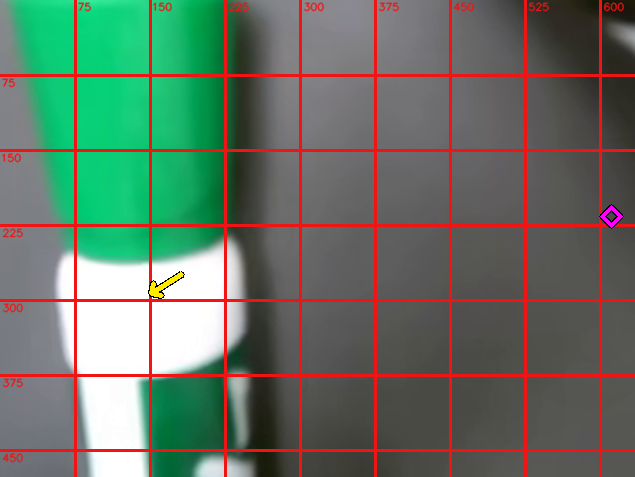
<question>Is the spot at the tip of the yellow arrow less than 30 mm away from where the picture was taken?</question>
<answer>no</answer>
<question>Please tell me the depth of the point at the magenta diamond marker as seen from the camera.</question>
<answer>74 mm</answer>
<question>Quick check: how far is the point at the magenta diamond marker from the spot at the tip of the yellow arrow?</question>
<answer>48 mm</answer>
